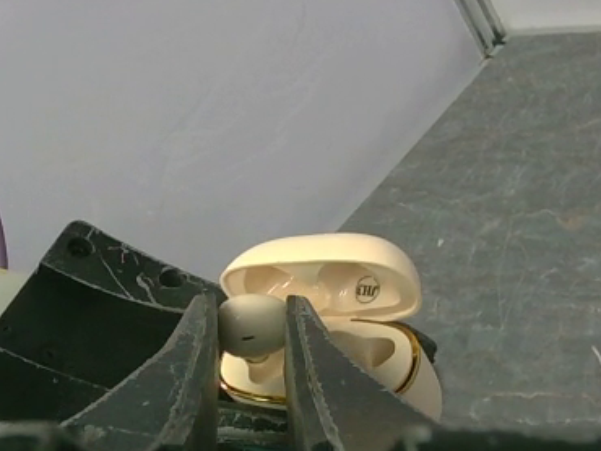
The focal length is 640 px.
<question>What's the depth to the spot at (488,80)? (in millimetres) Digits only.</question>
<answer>806</answer>
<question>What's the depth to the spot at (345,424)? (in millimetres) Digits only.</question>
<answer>78</answer>
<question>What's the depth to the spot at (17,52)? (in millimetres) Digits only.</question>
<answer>608</answer>
